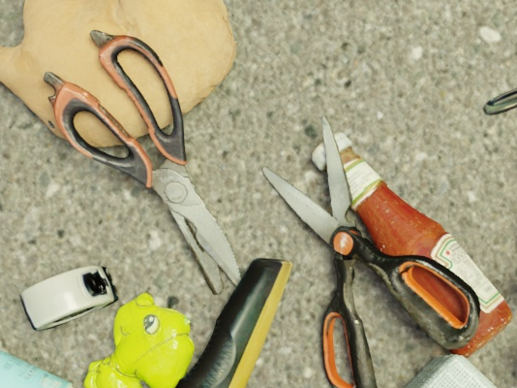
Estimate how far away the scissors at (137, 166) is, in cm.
68.6
